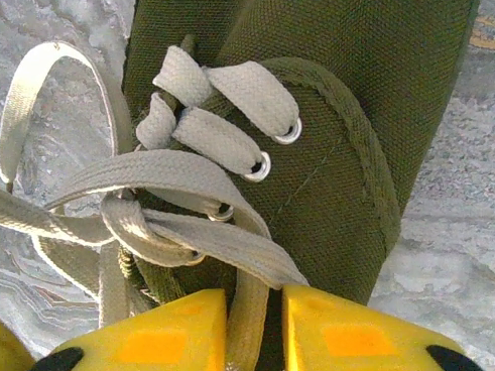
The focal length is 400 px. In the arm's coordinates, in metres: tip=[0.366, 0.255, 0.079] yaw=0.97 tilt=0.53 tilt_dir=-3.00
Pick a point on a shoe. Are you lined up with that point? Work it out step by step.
Shoe: at (296, 45)
Going straight down, the gripper lands at: (254, 305)
Gap right in the picture ≈ 0.009 m
Gap up in the picture ≈ 0.061 m
Picture right, in the arm's axes = (cos(yaw), sin(yaw)) = (cos(0.97), sin(0.97)) = (0.565, 0.825)
Picture up, in the arm's axes = (-sin(yaw), cos(yaw)) = (-0.825, 0.565)
Move = gap right × picture right + gap up × picture up = 0.009 × (0.565, 0.825) + 0.061 × (-0.825, 0.565) = (-0.045, 0.042) m
New position = tip + move = (0.366, 0.255) + (-0.045, 0.042) = (0.321, 0.297) m
Length of the move = √((-0.045)² + 0.042²) = 0.062 m
Lined up (within 0.02 m)? 0.062 ≥ 0.02, so no
